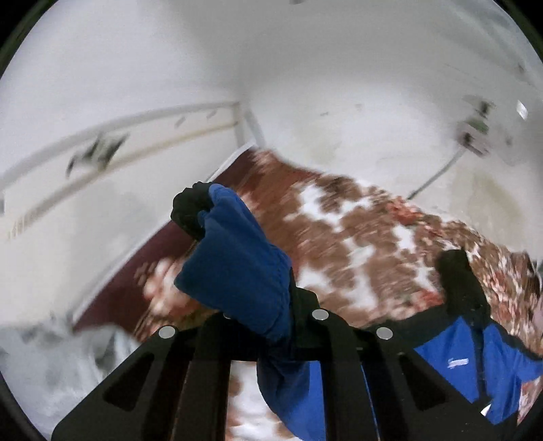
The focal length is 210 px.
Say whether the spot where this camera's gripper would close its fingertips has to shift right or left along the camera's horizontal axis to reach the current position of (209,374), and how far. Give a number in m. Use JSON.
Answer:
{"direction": "left", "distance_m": 0.019}

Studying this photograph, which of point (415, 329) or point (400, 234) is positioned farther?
point (400, 234)

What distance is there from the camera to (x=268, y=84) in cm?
70.5

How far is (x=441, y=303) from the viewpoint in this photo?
0.399 metres

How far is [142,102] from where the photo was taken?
0.348 m

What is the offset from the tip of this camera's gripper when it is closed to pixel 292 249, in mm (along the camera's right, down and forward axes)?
(40, 26, 357)

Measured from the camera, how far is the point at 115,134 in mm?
310

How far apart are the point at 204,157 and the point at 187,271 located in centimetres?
62.5

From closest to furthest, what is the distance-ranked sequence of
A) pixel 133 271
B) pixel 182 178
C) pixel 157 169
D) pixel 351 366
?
pixel 351 366 → pixel 133 271 → pixel 157 169 → pixel 182 178

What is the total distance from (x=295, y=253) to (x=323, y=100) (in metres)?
0.583

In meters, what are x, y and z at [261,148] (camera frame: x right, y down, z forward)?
(-0.056, -0.310, 0.819)

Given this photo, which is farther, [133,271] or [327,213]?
[327,213]

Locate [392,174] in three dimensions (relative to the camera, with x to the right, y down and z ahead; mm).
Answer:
(468, -195, 724)

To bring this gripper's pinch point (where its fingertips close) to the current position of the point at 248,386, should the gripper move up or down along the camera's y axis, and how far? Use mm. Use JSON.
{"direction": "down", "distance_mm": 204}

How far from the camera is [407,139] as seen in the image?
0.632m

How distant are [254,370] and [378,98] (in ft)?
2.838

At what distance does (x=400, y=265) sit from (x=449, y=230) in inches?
16.81

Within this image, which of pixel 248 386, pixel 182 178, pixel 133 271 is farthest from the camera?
pixel 182 178

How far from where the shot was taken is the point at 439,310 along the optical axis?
37.2 cm

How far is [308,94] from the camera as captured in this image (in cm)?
68.1

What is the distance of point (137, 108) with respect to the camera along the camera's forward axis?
341 millimetres

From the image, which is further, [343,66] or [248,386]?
[343,66]

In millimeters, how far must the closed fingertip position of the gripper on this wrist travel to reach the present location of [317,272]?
339

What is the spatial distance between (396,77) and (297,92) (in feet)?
1.292

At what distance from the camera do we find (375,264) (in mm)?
499

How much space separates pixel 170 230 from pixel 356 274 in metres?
0.444

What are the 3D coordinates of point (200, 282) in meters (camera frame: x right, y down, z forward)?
(-0.024, 0.019, 0.064)
